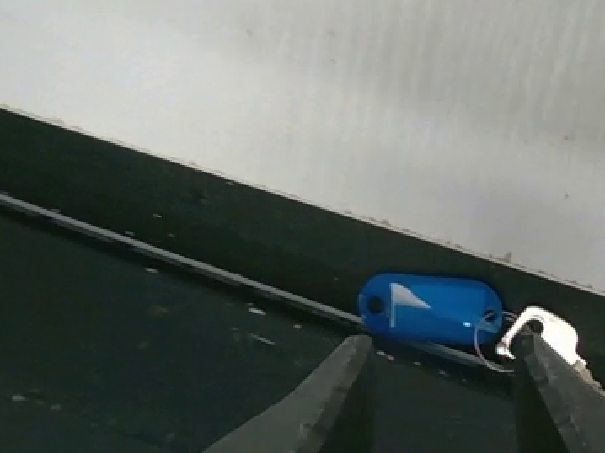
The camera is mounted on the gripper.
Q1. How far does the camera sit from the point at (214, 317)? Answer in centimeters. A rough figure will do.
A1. approximately 25cm

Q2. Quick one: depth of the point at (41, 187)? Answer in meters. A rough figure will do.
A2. approximately 0.29m

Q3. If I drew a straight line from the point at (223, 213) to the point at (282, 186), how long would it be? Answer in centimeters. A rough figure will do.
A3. approximately 4cm

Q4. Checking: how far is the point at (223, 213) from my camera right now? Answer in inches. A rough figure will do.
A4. approximately 10in

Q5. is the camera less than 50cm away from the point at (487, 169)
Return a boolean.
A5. true

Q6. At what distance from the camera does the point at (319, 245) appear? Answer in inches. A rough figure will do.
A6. approximately 10in

